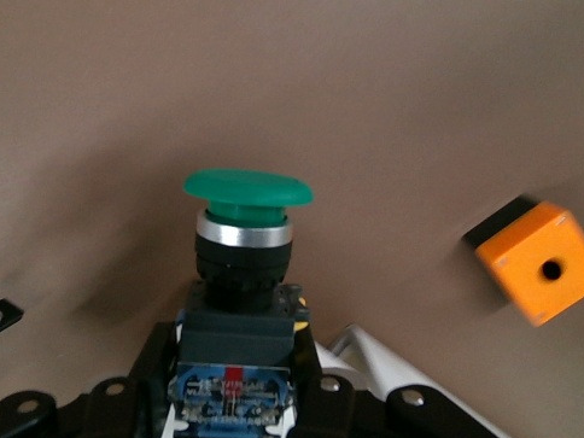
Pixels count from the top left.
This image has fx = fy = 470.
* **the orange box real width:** 81 millimetres
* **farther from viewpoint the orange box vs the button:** the orange box
